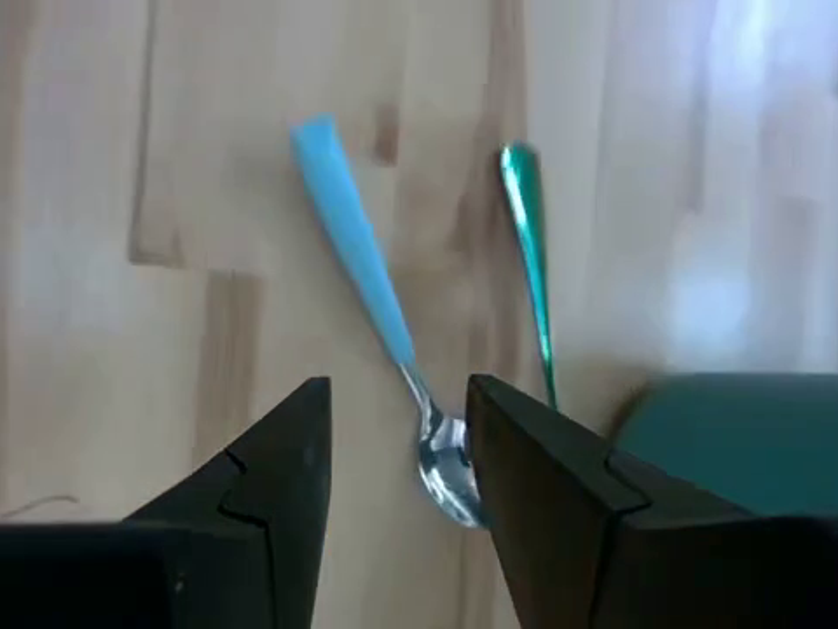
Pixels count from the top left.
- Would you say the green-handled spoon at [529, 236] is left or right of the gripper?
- right
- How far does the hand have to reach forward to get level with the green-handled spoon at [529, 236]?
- ~12.1 cm
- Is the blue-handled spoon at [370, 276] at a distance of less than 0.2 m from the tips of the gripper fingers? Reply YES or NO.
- YES
